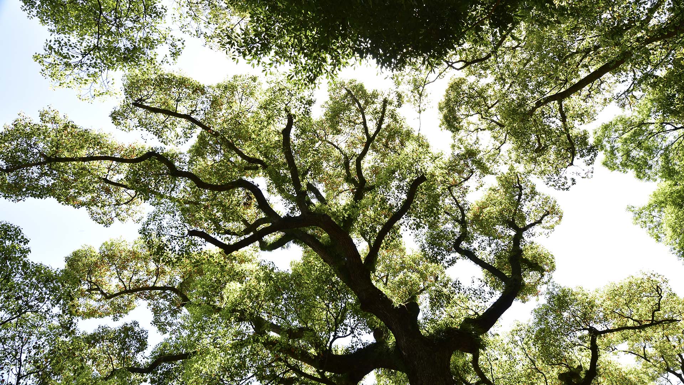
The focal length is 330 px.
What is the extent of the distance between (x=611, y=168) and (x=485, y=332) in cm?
1104

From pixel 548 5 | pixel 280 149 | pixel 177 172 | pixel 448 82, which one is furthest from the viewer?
pixel 448 82

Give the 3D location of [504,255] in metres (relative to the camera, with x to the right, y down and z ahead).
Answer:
(6.93, 2.70, 14.03)

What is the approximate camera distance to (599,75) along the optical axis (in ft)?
31.9

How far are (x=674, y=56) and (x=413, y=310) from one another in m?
10.2

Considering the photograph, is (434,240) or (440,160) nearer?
(440,160)

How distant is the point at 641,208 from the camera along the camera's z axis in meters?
16.5

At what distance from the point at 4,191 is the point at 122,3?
7.27m

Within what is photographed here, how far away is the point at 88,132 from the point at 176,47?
15.3 ft

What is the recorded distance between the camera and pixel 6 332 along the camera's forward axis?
891cm

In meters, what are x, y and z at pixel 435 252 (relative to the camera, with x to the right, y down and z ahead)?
(3.96, 2.51, 13.85)

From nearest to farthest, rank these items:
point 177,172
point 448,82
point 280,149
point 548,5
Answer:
point 548,5 → point 177,172 → point 280,149 → point 448,82

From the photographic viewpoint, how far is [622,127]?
14.1 metres

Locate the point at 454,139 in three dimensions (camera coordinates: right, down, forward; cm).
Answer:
(533, -251, 1559)

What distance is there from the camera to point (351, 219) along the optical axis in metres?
10.3

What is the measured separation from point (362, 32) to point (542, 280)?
1386 centimetres

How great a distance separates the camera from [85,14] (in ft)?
28.5

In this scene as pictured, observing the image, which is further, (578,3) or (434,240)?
(434,240)

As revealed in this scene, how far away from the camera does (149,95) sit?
37.8ft

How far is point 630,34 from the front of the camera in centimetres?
787

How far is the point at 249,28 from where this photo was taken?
9.02 meters

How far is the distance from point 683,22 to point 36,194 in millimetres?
18736

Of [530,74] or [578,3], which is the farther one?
[530,74]
